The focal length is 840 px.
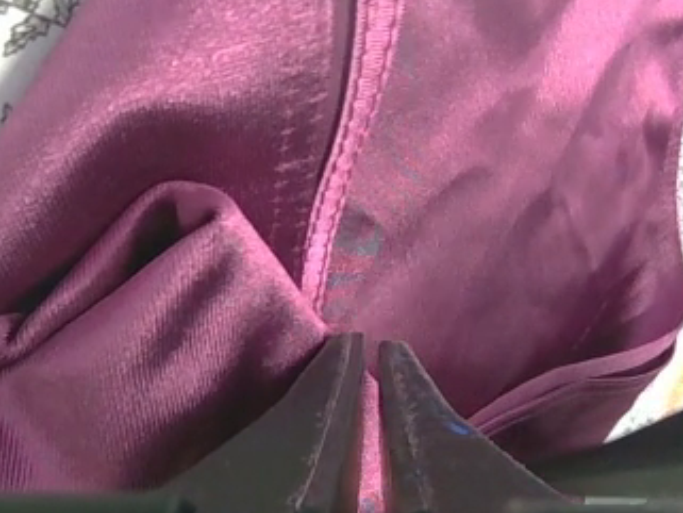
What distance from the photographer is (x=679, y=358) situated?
1.246 ft

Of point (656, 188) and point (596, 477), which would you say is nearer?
point (596, 477)

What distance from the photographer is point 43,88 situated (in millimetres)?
100

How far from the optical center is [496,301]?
0.692 ft

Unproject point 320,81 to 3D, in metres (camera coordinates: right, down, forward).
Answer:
(-0.003, -0.026, 0.127)

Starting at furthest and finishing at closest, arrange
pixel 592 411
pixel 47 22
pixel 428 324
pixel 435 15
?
pixel 592 411 → pixel 428 324 → pixel 435 15 → pixel 47 22

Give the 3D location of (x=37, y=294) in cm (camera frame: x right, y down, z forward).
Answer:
(-3.8, 0.5, 10.7)

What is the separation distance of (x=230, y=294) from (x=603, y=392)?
0.181 m

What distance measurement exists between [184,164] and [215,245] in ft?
0.039

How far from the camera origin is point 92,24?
0.101m

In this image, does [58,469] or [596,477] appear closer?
[58,469]

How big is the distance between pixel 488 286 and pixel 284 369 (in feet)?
0.283

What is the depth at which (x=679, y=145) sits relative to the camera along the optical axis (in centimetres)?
27.2

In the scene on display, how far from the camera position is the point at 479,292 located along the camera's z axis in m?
0.202

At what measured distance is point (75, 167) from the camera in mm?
102

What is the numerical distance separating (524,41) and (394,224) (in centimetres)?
5.2

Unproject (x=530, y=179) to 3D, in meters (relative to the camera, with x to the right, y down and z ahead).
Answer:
(0.046, -0.019, 0.202)

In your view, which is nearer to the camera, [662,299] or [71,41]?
[71,41]

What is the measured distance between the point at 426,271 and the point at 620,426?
0.651 ft

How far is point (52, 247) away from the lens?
105 millimetres

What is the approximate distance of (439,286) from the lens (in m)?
0.187

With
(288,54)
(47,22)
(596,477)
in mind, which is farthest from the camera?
(596,477)

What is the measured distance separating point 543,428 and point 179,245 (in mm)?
172
